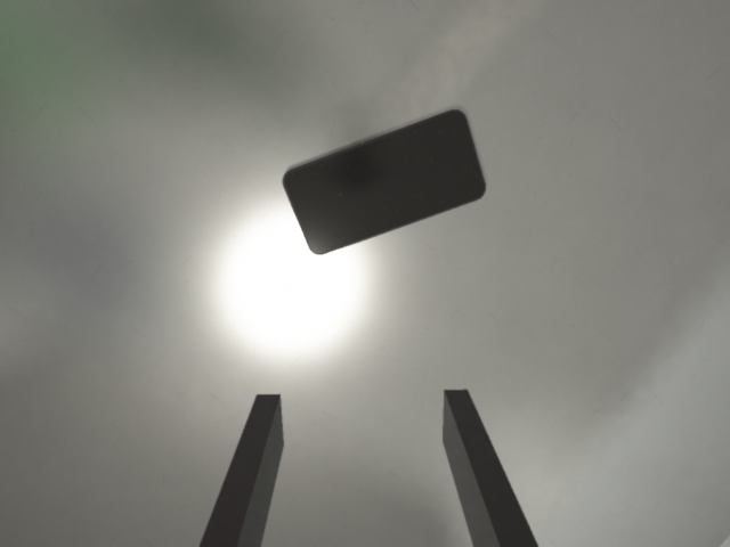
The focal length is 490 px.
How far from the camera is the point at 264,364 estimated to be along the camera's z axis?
1.499ft

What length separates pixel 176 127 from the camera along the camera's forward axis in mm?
395

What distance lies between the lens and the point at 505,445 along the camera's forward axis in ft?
1.601

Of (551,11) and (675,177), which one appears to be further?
(675,177)

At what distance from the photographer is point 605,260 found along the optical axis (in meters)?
0.435

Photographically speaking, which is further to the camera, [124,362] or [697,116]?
[124,362]

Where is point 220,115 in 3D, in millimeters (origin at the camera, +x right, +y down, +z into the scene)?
(-117, -128, 393)

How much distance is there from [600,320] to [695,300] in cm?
8.8

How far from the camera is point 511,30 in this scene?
380mm

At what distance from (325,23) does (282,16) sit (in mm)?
33

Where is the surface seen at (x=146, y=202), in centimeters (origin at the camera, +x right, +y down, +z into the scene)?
(-18.5, -6.0, 41.2)

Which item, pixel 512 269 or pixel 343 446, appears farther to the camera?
pixel 343 446

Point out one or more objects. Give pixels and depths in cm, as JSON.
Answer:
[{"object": "phone", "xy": [386, 182], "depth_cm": 40.3}]

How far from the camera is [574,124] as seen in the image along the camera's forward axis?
0.401 m

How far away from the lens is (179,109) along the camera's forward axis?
39.1cm

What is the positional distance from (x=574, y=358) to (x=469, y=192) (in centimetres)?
19.4

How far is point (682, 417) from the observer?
0.483 meters

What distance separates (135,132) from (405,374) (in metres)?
0.316
